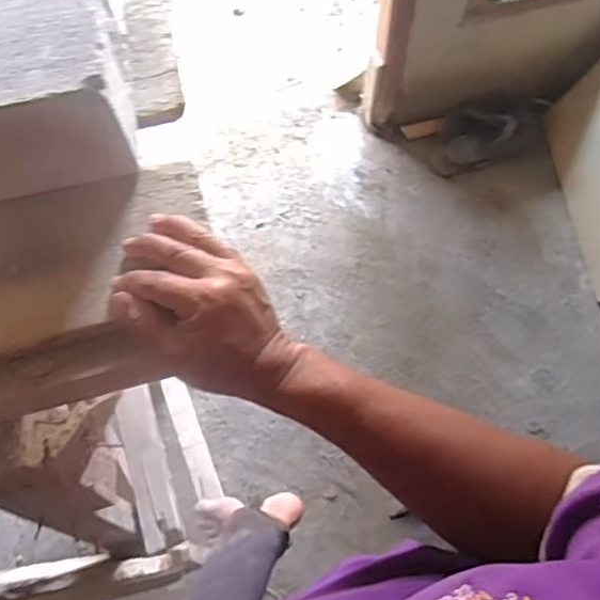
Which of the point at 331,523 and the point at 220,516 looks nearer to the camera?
the point at 220,516

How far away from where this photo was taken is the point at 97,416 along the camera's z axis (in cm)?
52.7

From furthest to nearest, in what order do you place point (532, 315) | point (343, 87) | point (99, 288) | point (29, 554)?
point (343, 87) → point (532, 315) → point (29, 554) → point (99, 288)

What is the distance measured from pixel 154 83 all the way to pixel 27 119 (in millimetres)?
146

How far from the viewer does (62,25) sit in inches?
16.33

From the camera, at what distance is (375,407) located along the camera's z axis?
0.424m

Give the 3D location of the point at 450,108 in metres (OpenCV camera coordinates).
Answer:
(0.406, -0.519, 1.565)

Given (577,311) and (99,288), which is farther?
(577,311)

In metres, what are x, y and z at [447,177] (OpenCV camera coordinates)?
(0.419, -0.347, 1.652)

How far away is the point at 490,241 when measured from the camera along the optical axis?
1.533 m

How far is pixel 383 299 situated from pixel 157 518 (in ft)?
2.914

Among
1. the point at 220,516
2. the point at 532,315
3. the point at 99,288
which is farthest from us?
the point at 532,315

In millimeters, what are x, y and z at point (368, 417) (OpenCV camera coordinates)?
(49, 82, 425)

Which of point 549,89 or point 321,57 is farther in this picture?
point 321,57

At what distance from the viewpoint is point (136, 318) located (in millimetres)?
415

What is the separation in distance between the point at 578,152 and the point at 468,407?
73.6 cm

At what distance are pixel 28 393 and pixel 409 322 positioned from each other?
3.819 ft

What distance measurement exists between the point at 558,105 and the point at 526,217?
0.311 m

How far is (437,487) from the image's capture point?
0.428m

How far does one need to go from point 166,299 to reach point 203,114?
60.66 inches

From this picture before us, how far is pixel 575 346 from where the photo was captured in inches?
56.82

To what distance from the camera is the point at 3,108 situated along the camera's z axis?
15.44 inches

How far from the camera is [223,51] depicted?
70.76 inches
